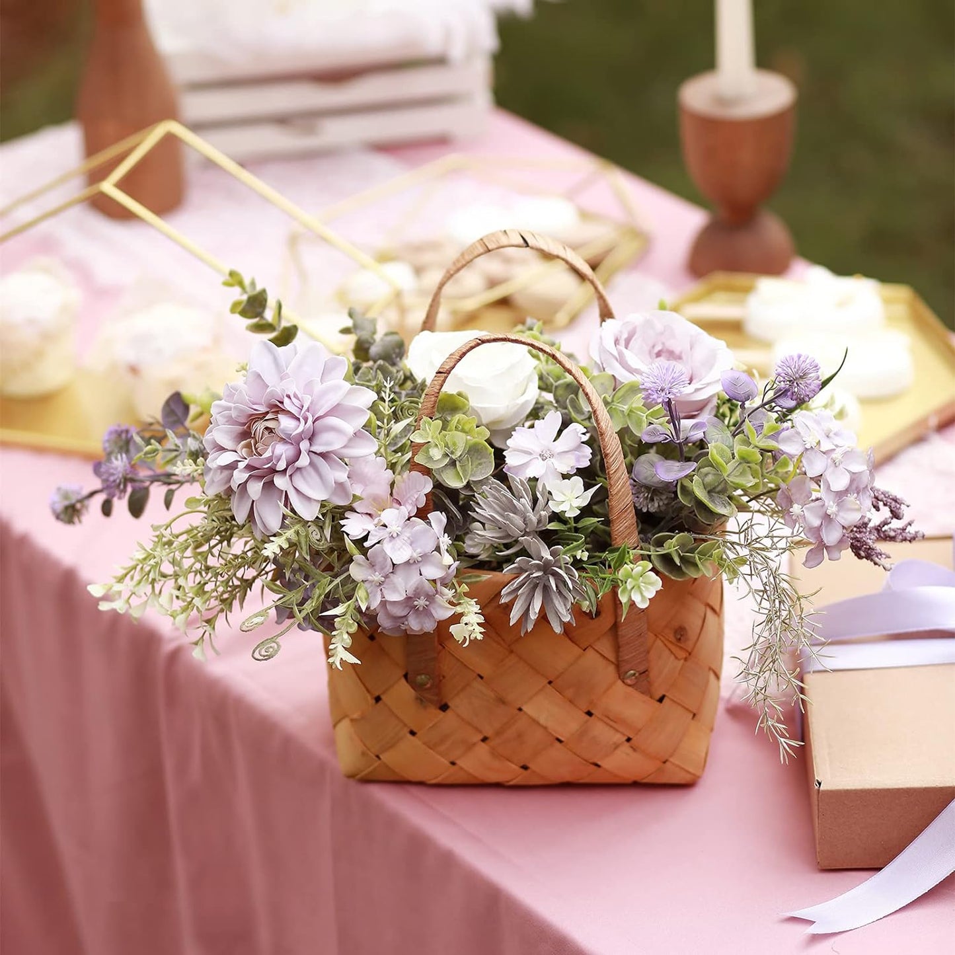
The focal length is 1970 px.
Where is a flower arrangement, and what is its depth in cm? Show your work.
Pixel: (485, 489)
Endpoints: (57, 489), (893, 496)
Apparent span = sqrt((893 - 57)**2 + (496 - 489)**2) = 836 px
Physical span ~ 40.8 cm
Depth = focal length * physical span / apparent span = 1970 * 40.8 / 836 = 96.1 cm
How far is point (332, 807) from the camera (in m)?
1.08
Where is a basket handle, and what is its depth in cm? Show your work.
Pixel: (617, 523)
Endpoints: (534, 340), (628, 684)
Apparent span = sqrt((628 - 534)**2 + (684 - 340)**2) = 357 px
Physical span ~ 17.2 cm
Depth = focal length * physical span / apparent span = 1970 * 17.2 / 357 = 94.9 cm
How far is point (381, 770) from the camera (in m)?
1.04
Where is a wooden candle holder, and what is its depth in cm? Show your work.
Pixel: (739, 171)
Endpoints: (714, 73), (743, 270)
Apparent span = sqrt((743 - 714)**2 + (270 - 73)**2) = 199 px
Physical span ~ 14.7 cm
Depth = focal length * physical span / apparent span = 1970 * 14.7 / 199 = 145.5 cm
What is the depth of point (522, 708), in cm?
99.2
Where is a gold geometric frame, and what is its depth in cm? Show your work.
Pixel: (502, 176)
Endpoints: (293, 230), (646, 225)
Apparent span = sqrt((646 - 293)**2 + (230 - 225)**2) = 353 px
Physical span ~ 28.4 cm
Depth = focal length * physical span / apparent span = 1970 * 28.4 / 353 = 158.5 cm
